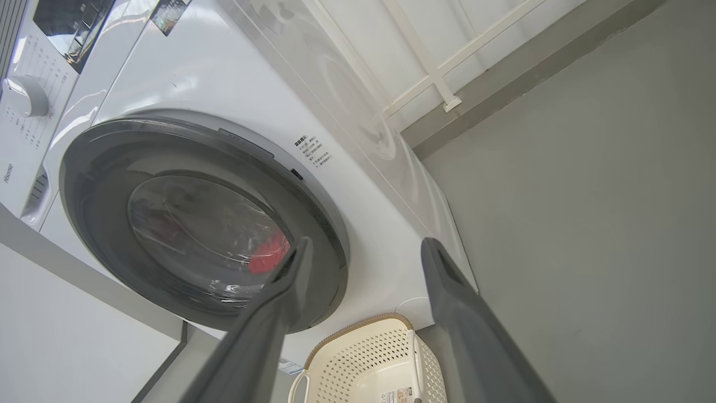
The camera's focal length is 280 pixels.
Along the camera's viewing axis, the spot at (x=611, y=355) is 39.6 cm out.
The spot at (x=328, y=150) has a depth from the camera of 37.3 cm.
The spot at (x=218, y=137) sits 31.9 cm from the camera.
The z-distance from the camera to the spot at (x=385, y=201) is 41.6 cm.
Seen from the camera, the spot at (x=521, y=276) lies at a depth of 57.4 cm.
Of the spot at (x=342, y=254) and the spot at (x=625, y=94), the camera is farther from the spot at (x=625, y=94).
